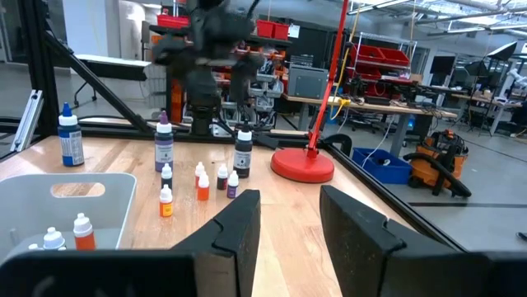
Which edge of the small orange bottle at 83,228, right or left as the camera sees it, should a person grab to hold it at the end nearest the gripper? Right.
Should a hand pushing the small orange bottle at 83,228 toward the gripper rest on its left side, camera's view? Yes.
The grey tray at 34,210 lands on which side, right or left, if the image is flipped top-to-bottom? Left.
